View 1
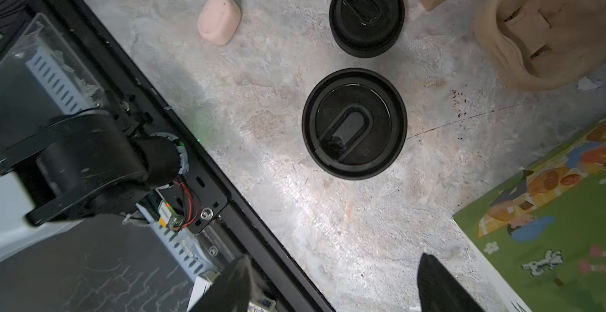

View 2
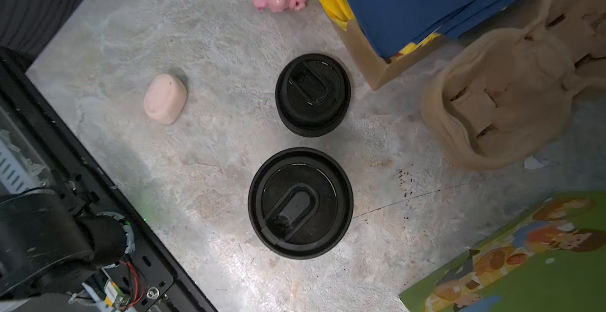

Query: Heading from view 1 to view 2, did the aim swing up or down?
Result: up
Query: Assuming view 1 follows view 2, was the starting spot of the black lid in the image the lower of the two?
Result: yes
